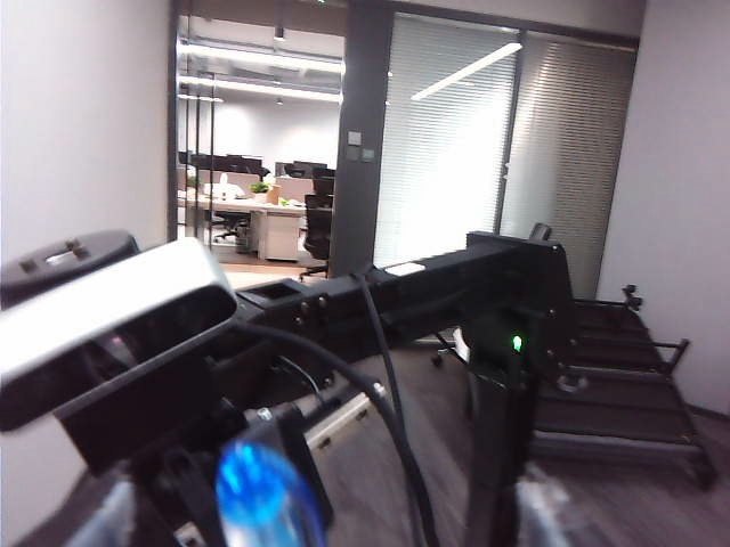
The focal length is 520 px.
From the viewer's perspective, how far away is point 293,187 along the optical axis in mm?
3998

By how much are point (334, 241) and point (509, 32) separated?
1801 millimetres

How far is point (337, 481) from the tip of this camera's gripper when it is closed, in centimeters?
225.4

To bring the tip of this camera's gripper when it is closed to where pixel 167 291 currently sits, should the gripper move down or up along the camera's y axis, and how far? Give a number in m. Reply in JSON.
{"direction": "up", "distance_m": 0.033}

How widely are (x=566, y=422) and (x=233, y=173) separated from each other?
284.2 cm

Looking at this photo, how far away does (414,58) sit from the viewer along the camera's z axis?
3395 millimetres

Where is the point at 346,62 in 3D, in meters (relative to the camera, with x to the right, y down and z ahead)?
(-0.184, -1.372, 3.344)

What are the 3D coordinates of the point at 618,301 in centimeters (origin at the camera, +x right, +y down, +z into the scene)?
(174.5, 19.0, 372.0)

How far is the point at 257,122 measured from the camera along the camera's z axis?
3923 millimetres

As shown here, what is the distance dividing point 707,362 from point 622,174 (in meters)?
1.379

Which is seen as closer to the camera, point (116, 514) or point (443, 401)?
point (116, 514)

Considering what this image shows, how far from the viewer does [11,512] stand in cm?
145.6

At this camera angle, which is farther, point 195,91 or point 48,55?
point 195,91

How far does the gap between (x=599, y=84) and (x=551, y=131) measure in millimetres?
442

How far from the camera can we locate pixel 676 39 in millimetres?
3227

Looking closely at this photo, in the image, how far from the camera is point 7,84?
131.4 centimetres

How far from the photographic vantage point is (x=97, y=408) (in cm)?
18.6

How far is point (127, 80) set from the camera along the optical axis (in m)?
2.291

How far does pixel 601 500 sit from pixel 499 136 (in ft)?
7.733

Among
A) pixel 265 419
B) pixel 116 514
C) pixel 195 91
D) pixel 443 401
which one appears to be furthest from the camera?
pixel 195 91

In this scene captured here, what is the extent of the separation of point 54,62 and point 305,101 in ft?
8.240

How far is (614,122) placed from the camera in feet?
12.004

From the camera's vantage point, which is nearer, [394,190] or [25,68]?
[25,68]

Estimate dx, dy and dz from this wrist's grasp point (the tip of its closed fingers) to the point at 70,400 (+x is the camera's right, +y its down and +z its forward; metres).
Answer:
(-0.082, 0.000, 0.062)

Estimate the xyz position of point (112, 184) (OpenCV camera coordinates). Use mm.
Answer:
(-1093, -379, 2169)

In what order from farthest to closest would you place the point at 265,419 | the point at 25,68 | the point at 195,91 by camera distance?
1. the point at 195,91
2. the point at 25,68
3. the point at 265,419

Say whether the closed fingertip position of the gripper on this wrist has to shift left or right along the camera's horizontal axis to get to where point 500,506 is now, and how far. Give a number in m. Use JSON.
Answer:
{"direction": "right", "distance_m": 0.123}
